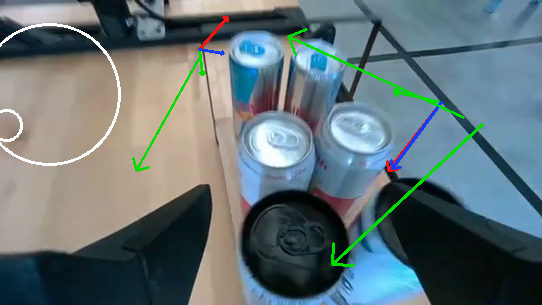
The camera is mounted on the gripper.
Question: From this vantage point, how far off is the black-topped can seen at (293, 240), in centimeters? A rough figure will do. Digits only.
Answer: 13

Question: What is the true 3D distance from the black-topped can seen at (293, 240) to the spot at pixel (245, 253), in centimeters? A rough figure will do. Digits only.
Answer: 2

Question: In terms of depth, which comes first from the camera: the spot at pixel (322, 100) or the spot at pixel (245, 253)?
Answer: spot at pixel (245, 253)

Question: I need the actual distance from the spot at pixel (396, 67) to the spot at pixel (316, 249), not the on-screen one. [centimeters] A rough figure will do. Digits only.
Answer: 200

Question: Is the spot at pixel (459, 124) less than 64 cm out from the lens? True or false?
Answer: False.

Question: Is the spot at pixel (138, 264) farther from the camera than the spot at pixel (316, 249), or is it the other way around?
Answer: spot at pixel (316, 249)

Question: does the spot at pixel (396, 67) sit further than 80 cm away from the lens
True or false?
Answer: True.

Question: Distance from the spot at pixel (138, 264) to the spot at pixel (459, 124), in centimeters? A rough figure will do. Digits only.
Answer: 187

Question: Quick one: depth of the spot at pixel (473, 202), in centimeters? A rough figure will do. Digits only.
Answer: 126

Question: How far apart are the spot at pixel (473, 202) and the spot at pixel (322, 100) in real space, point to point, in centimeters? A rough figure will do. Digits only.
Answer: 136

